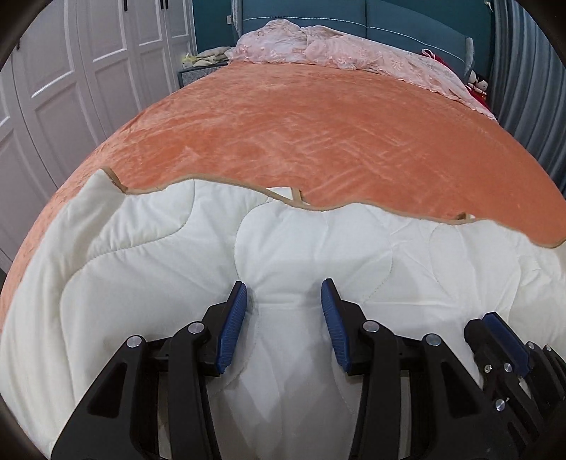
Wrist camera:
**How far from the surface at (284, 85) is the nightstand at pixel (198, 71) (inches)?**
around 49.8 in

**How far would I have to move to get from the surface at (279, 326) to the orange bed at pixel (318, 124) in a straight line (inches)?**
around 13.1 in

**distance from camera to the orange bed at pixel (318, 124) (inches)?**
around 13.3 in

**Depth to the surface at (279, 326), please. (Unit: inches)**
around 4.1 in

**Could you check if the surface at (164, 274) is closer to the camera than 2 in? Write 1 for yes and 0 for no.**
0

